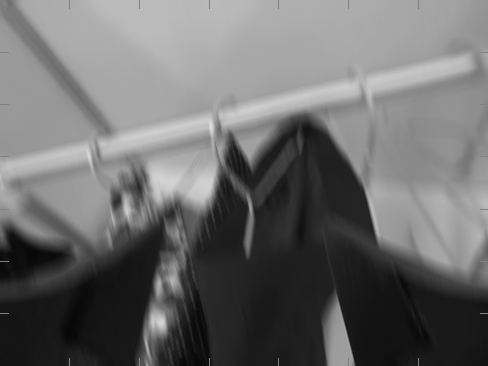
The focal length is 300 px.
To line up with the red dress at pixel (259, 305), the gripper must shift right.
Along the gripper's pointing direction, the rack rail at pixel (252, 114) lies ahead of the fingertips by four inches.
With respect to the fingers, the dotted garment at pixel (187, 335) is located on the left.
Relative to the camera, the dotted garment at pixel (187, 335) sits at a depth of fourteen inches.
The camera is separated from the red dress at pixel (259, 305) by fourteen inches.
